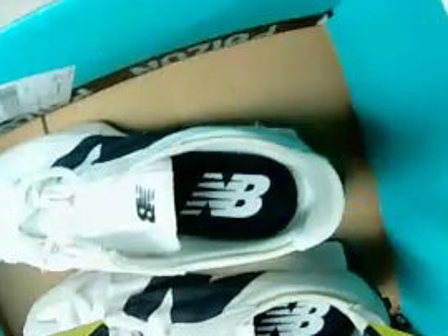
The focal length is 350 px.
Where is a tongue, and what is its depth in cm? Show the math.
Position in the image: (126, 212)
Edges: (122, 175), (129, 253)
Span in the image = sqrt((129 - 122)^2 + (253 - 175)^2) = 78 px
Physical span ≈ 4.5 cm
Distance from the camera = focal length * physical span / span in the image = 350 * 4.5 / 78 = 20.2 cm
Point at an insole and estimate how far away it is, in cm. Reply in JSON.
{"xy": [229, 195], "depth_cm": 23.7}
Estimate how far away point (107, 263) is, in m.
0.190
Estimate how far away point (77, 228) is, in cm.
19.4
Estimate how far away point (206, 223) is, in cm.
23.8
